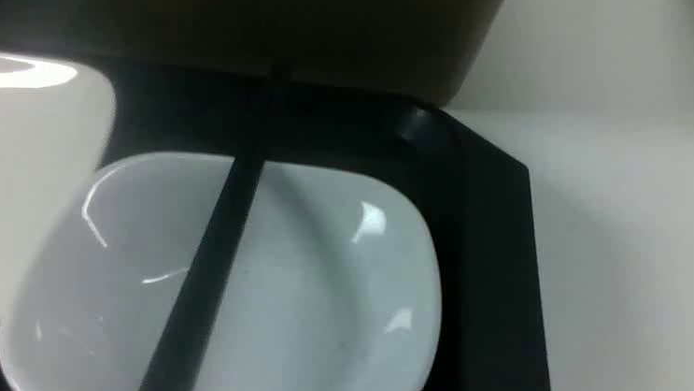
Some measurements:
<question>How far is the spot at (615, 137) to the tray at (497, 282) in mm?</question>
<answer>Close to 166mm.</answer>
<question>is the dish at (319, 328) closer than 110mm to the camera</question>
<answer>no</answer>
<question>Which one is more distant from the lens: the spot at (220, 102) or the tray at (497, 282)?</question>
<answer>the spot at (220, 102)</answer>
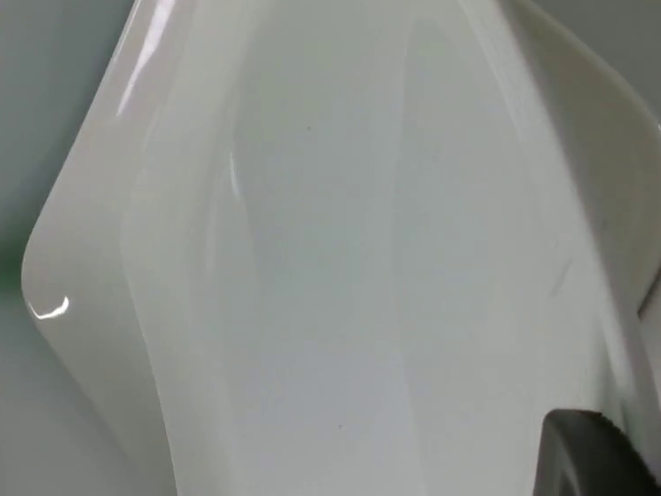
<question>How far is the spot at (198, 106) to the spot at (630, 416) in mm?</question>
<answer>Close to 234mm.</answer>
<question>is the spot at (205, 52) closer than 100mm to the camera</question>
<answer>no</answer>
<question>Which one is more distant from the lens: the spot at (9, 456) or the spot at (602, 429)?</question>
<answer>the spot at (9, 456)</answer>
